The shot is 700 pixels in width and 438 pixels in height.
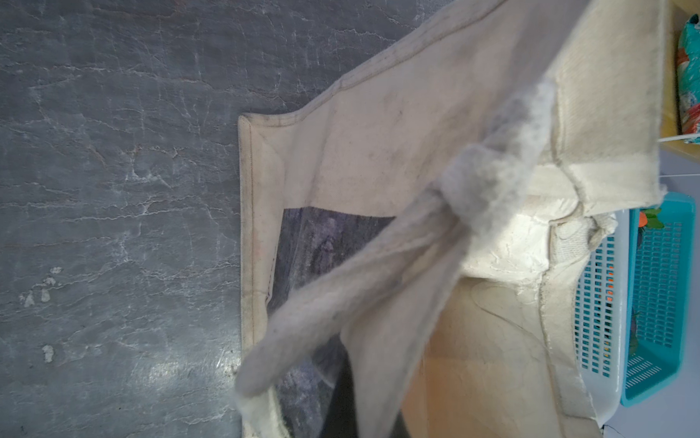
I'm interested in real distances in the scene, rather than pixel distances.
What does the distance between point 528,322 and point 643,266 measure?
583mm

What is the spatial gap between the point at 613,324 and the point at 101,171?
722 millimetres

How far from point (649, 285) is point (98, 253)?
96.1 cm

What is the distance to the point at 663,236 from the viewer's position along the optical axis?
1.774 feet

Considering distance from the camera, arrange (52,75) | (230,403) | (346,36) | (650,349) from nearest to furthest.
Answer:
(52,75) → (230,403) → (346,36) → (650,349)

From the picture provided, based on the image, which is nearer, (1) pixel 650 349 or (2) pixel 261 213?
(2) pixel 261 213

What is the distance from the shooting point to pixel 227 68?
0.273 meters

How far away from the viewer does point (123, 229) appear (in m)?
0.249

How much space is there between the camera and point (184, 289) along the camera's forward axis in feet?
0.886

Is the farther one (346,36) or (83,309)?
(346,36)

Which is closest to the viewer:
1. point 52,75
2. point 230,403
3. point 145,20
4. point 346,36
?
point 52,75

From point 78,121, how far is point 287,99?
7.23 inches

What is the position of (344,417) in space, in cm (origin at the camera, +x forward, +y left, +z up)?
(6.2, 0.1, -4.4)

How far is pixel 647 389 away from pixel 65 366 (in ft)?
2.832

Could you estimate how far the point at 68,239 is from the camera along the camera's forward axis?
235 millimetres

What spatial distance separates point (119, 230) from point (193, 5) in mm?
216

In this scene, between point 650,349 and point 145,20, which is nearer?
point 145,20

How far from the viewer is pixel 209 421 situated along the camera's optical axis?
28.6 cm

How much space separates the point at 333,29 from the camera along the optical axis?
313 millimetres

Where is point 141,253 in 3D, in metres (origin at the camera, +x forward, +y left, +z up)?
(0.255, 0.200, -0.031)

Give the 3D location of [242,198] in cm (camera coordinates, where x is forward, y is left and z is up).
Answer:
(28.4, 11.5, 2.1)

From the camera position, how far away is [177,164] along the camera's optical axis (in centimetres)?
26.2

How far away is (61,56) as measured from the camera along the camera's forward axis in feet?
0.745
